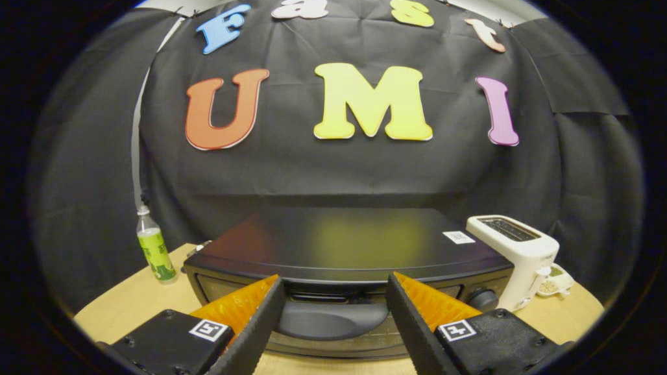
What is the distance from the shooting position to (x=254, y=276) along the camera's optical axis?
14.5 centimetres

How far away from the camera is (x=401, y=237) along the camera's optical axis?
22.2cm

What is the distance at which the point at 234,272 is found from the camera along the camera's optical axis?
0.147 metres

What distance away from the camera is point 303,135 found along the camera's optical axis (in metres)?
0.543

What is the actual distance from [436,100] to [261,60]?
0.586 metres

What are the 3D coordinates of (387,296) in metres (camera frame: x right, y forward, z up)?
(0.040, 0.131, -0.093)

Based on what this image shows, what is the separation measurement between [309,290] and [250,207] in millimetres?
450

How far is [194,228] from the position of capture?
1.829 feet

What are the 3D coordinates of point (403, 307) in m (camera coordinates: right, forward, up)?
(0.040, 0.096, -0.079)

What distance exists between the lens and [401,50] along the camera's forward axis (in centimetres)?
54.3

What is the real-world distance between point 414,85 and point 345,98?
23.0cm

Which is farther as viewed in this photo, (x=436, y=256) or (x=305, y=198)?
(x=305, y=198)

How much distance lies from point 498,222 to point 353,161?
395 mm

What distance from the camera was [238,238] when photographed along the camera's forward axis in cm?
21.6

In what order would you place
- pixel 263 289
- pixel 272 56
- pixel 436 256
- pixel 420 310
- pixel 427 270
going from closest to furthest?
pixel 420 310
pixel 263 289
pixel 427 270
pixel 436 256
pixel 272 56

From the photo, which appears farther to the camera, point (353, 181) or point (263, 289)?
point (353, 181)

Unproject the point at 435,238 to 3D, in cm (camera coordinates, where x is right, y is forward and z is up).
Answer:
(11.6, 21.2, -6.6)

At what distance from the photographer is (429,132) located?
538 millimetres

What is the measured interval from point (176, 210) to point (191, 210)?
0.085 meters

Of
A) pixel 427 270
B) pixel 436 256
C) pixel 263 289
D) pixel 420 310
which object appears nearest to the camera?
pixel 420 310

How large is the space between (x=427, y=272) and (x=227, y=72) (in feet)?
2.586

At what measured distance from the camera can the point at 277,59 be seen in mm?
538

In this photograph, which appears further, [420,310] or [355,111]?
[355,111]
